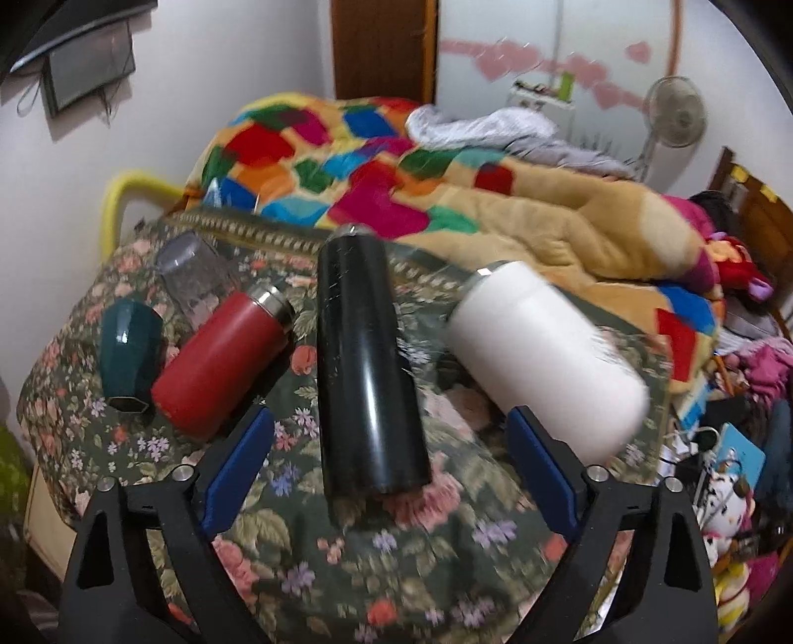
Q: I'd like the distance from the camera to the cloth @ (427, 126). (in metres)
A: 0.753
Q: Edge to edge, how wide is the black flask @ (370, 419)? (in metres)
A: 0.055
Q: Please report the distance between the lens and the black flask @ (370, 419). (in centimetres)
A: 15.6
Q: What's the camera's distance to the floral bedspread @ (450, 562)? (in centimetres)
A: 15.5
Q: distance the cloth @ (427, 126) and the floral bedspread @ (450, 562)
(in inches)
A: 37.7
